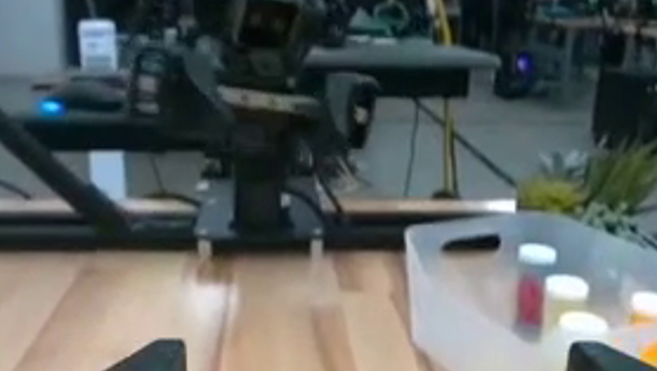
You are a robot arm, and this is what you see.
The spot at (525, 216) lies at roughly 598 millimetres from the camera.
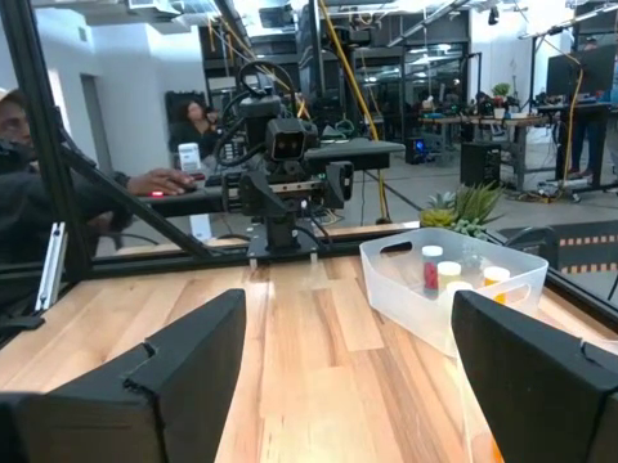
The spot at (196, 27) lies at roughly 4494 millimetres from the camera.
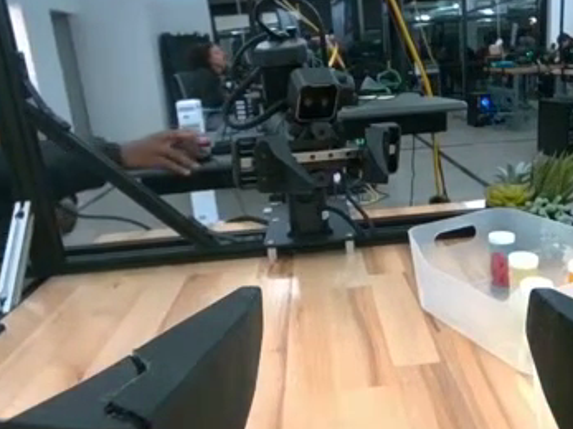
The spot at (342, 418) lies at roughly 392 millimetres from the camera.
